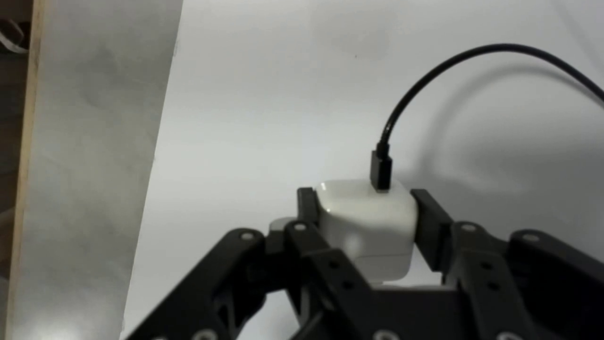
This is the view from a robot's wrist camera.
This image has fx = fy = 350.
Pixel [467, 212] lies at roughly 26 centimeters from the camera.
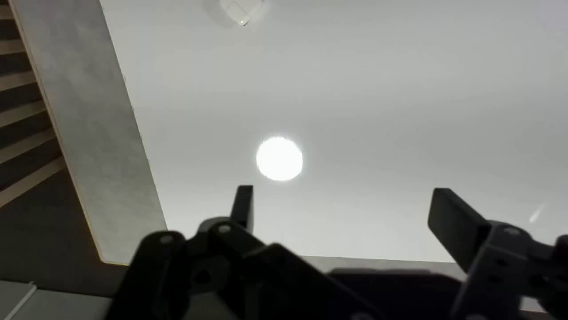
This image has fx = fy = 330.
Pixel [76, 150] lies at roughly 60 centimeters from the camera.
